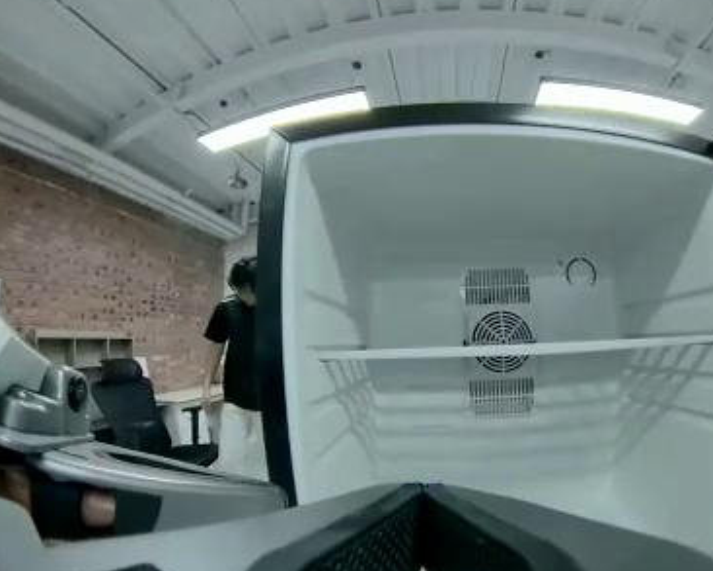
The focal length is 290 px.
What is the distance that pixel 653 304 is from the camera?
23.4cm

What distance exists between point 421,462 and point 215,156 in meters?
3.229

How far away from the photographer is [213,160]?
2872mm

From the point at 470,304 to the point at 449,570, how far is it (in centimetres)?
33.6

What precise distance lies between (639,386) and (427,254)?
13.11 inches

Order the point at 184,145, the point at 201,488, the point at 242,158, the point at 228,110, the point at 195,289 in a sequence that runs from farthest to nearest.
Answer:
the point at 195,289 → the point at 242,158 → the point at 184,145 → the point at 228,110 → the point at 201,488

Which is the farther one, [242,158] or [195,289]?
[195,289]

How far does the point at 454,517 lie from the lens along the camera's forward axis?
0.069 metres

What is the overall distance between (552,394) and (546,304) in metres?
0.126

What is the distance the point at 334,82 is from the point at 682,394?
8.173 ft

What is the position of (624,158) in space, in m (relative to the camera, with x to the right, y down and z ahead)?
(0.209, -0.117, 0.177)

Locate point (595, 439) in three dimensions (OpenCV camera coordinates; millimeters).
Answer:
(330, 209, 288)

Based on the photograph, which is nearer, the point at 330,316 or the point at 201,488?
the point at 201,488

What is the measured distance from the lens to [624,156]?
17.5 centimetres

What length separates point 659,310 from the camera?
0.735ft

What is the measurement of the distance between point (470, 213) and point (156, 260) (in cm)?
357.1

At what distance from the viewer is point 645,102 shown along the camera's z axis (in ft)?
3.934

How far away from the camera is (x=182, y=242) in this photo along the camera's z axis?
3.398m

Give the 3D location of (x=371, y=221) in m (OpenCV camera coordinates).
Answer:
(0.014, -0.068, 0.317)

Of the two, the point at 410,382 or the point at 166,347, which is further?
the point at 166,347

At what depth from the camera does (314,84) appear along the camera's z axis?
2051 mm

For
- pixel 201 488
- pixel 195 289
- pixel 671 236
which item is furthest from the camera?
pixel 195 289

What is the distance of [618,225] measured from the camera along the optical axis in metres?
0.263
